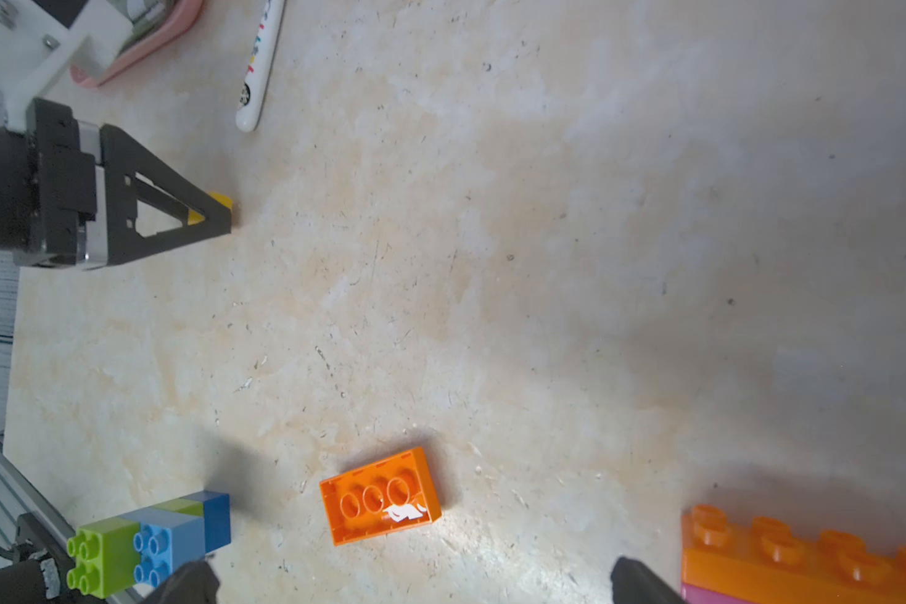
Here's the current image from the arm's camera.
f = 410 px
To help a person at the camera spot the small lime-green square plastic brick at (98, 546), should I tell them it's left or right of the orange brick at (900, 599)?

left

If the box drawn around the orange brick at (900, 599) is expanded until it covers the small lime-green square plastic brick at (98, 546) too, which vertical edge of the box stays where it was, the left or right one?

right

